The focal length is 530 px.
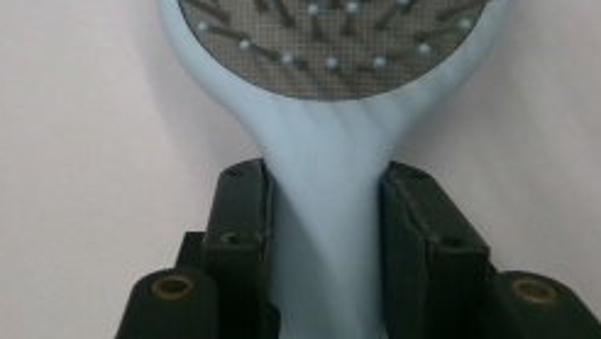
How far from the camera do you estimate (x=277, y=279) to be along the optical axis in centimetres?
7.9

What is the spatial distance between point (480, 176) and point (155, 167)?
0.07 metres

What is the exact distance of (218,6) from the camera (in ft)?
0.26

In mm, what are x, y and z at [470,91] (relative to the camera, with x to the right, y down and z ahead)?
(39, -18, 126)

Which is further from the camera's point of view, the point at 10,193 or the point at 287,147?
the point at 10,193

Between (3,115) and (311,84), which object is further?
(3,115)

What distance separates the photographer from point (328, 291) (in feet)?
0.26

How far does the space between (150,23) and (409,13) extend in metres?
0.08

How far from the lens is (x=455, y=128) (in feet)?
0.41

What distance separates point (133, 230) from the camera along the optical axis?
0.12 m

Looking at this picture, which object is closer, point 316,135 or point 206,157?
point 316,135

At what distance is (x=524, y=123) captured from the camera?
0.408 ft

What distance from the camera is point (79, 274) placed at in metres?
0.12

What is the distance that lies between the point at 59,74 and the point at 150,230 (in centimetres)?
4.6

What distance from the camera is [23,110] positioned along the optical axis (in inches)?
4.95

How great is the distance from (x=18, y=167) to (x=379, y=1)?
9.4cm

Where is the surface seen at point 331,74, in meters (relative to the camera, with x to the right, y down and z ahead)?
(0.004, -0.014, 0.078)
